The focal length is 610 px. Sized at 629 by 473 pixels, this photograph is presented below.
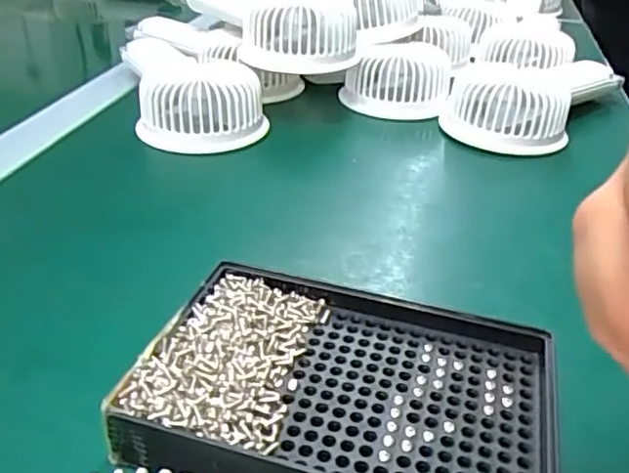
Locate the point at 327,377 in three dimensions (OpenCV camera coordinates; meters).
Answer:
(0.005, 0.051, 0.221)

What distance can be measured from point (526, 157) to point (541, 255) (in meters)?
0.119

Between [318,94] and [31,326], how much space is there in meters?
0.303

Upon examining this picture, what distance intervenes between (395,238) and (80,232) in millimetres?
164

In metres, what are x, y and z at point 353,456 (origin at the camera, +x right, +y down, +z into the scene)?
(0.012, 0.069, 0.193)

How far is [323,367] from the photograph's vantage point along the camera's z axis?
0.736 feet

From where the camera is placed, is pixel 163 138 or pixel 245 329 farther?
pixel 163 138

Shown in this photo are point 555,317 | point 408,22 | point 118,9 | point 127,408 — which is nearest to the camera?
point 127,408

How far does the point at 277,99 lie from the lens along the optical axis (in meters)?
0.481

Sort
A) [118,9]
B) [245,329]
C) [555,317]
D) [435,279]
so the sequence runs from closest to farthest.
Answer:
[245,329] → [555,317] → [435,279] → [118,9]

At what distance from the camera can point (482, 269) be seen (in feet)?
0.996

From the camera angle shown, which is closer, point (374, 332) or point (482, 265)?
point (374, 332)

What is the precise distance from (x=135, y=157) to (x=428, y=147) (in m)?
0.197

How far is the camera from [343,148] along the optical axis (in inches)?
16.49

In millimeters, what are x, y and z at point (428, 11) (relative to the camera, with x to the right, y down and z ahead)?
(105, -208, 566)

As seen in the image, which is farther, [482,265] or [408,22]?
[408,22]

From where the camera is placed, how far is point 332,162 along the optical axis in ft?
1.314

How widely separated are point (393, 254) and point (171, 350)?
0.444 ft

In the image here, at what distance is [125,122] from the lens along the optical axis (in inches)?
16.88

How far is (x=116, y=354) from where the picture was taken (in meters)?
0.259

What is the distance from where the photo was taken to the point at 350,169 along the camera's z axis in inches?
15.53

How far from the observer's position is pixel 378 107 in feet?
1.511
